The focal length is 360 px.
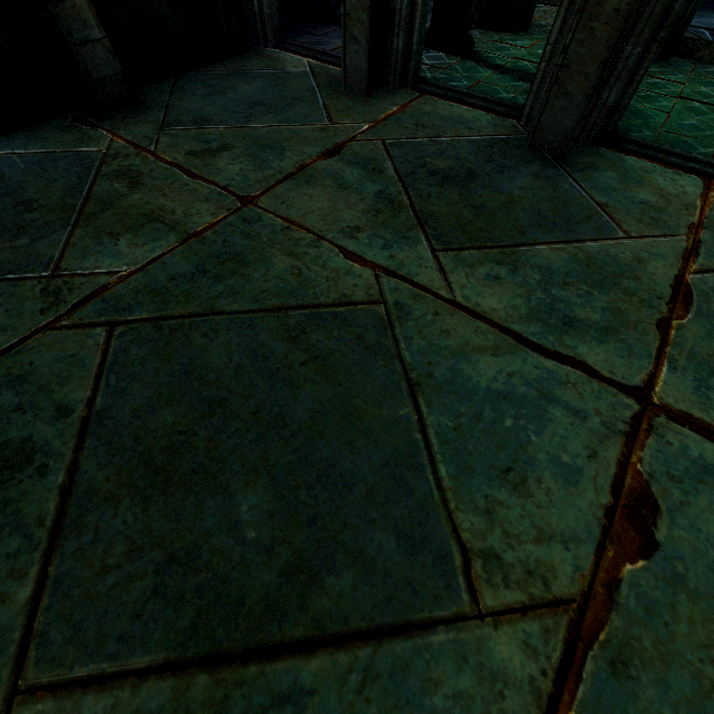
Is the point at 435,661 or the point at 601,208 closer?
the point at 435,661

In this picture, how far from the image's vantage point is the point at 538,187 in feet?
14.4

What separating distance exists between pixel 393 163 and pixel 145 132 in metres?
3.49

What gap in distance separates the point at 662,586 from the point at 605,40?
5.17 meters

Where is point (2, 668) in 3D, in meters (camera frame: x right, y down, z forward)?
(-1.75, 1.54, 1.77)

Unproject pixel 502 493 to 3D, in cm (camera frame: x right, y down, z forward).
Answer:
(94, 88, 230)

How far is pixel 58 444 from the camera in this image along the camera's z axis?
242 cm

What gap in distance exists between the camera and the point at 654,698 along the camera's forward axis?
1.76 meters

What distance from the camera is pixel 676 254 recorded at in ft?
12.2

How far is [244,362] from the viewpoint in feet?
9.30

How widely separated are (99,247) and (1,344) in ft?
4.11

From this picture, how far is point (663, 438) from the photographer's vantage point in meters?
2.54

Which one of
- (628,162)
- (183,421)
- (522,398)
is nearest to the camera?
(183,421)

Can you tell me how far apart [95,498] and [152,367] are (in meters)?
0.97

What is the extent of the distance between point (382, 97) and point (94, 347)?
5703 millimetres

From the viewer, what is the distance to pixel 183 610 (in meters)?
1.92

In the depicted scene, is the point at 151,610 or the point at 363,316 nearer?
the point at 151,610

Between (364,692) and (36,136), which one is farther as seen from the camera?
(36,136)

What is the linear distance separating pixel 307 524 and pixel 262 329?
5.24 ft

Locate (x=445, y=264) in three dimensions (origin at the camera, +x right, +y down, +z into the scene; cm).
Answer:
(88, -91, 354)

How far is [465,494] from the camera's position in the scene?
229 centimetres

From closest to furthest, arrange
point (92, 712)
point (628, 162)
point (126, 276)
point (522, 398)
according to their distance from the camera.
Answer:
point (92, 712) → point (522, 398) → point (126, 276) → point (628, 162)

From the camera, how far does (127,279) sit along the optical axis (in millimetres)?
3332
